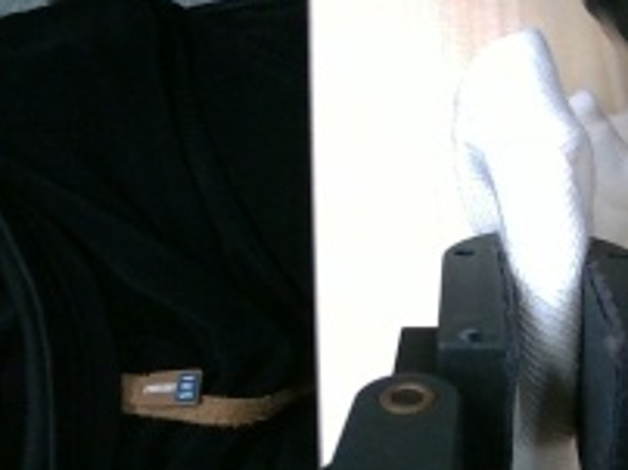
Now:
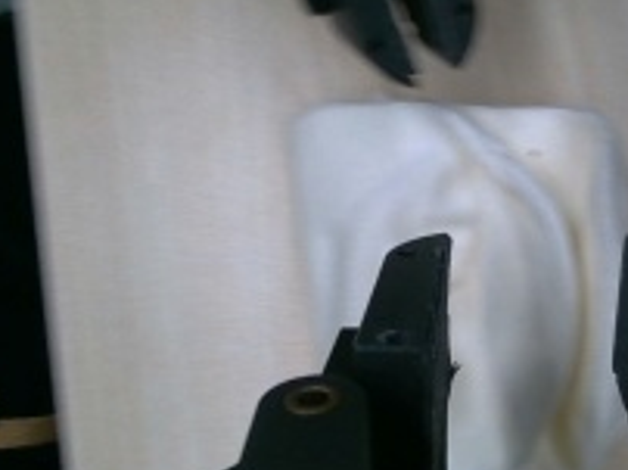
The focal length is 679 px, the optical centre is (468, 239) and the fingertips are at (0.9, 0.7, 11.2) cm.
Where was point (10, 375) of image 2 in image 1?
[222, 355]
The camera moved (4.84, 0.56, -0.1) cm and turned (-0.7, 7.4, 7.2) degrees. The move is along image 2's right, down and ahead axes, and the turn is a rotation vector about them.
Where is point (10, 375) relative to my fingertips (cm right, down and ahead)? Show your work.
Same point in image 1: (222, 355)
Lens distortion: small
With the camera's turn undone = (222, 355) rotated by (0.7, -7.4, -7.2) degrees = (136, 390)
Shift in x = 136 - 10 = 126 px
Pixels from centre = 136 - 468 = -332 px
Depth = (focal length × move right - pixels from centre × move ahead) / shift = (679 × 4.84 - (-332) × (-0.1)) / 126 = (3286.36 - 33.2) / 126 = 3253.16 / 126 = 25.8 cm
Right of the camera ≈ -17.6 cm
Down from the camera ≈ 5.2 cm
Offset = (right, down, depth) - fingertips = (-17.6, 5.2, 25.8) - (0.9, 0.7, 11.2) = (-18.5, 4.5, 14.6) cm
Would the fingertips close on that exact spot? no
